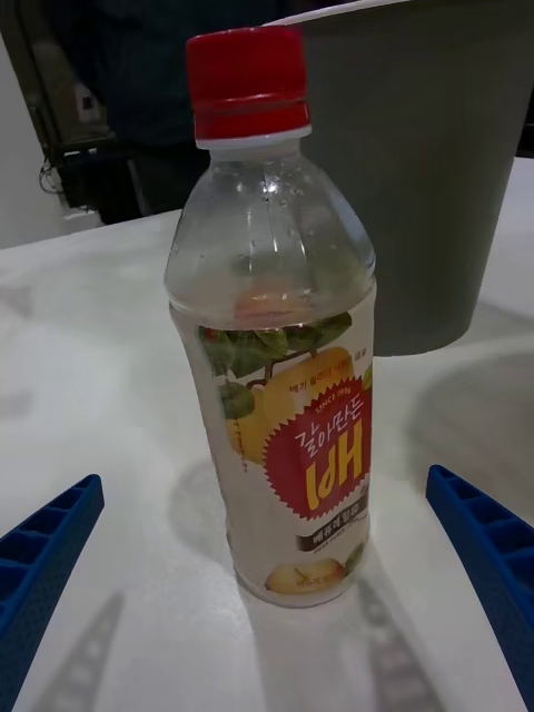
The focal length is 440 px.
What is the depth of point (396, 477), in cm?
25.0
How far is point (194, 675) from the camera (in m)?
0.175
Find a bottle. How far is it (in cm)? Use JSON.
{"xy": [272, 293], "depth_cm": 11.6}
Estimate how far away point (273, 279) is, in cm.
11.5
